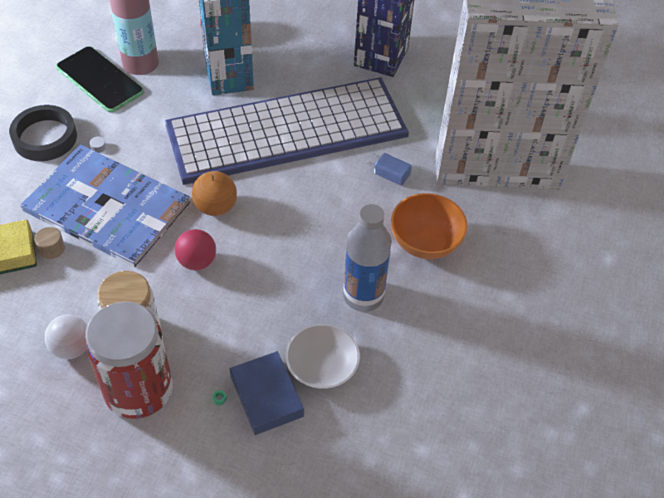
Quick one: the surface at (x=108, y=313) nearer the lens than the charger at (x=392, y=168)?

Yes

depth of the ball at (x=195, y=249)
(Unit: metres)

1.23 meters

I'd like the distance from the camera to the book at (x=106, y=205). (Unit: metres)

1.32 meters

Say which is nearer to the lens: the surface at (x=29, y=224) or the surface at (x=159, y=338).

The surface at (x=159, y=338)

